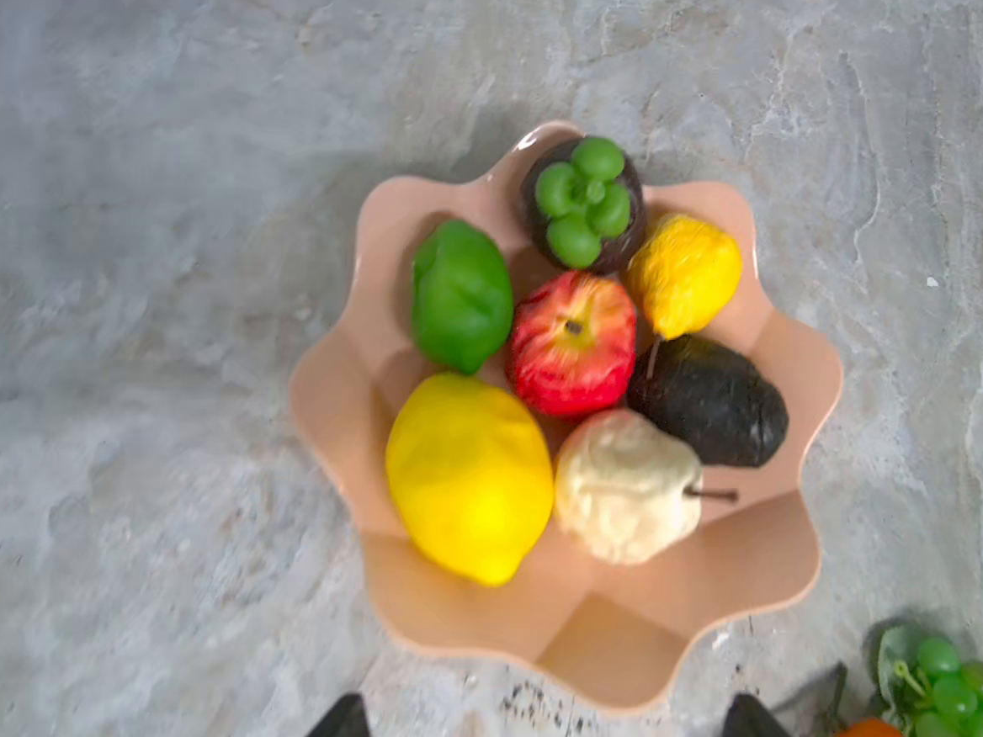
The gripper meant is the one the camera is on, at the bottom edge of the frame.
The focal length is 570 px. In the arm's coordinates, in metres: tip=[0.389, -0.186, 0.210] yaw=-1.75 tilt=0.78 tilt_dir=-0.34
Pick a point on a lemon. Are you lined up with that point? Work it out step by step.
Lemon: pixel (467, 478)
Where the gripper would land, going straight down: (486, 640)
Gap right in the picture ≈ -0.010 m
Gap up in the picture ≈ 0.057 m
Picture right, in the arm's axes = (cos(yaw), sin(yaw)) = (cos(-1.75), sin(-1.75)) = (-0.178, -0.984)
Picture up, in the arm's axes = (-sin(yaw), cos(yaw)) = (0.984, -0.178)
Move = gap right * picture right + gap up * picture up = -0.010 * (-0.178, -0.984) + 0.057 * (0.984, -0.178) = (0.058, 0.000) m
New position = tip + move = (0.389, -0.186) + (0.058, 0.000) = (0.447, -0.186) m
Distance to move = sqrt(0.058^2 + 0.000^2) = 0.058 m
Lined up (within 0.02 m)? 0.058 >= 0.02, so no
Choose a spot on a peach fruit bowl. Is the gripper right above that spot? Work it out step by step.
Peach fruit bowl: pixel (623, 663)
Where the gripper would land, going straight down: (486, 640)
Gap right in the picture ≈ 0.058 m
Gap up in the picture ≈ -0.010 m
Picture right, in the arm's axes = (cos(yaw), sin(yaw)) = (cos(-1.75), sin(-1.75)) = (-0.178, -0.984)
Picture up, in the arm's axes = (-sin(yaw), cos(yaw)) = (0.984, -0.178)
Move = gap right * picture right + gap up * picture up = 0.058 * (-0.178, -0.984) + (-0.010) * (0.984, -0.178) = (-0.020, -0.055) m
New position = tip + move = (0.389, -0.186) + (-0.020, -0.055) = (0.369, -0.241) m
Distance to move = sqrt((-0.020)^2 + (-0.055)^2) = 0.059 m
Lined up (within 0.02 m)? 0.059 >= 0.02, so no
